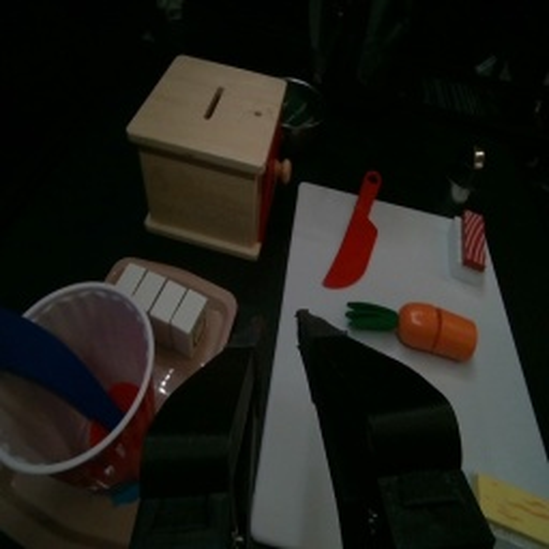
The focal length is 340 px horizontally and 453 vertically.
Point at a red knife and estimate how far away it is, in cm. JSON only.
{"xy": [352, 262], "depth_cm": 42.5}
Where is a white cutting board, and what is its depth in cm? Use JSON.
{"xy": [294, 505], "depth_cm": 28.5}
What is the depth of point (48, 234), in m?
0.398
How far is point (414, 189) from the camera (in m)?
0.518
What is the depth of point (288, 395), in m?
0.332
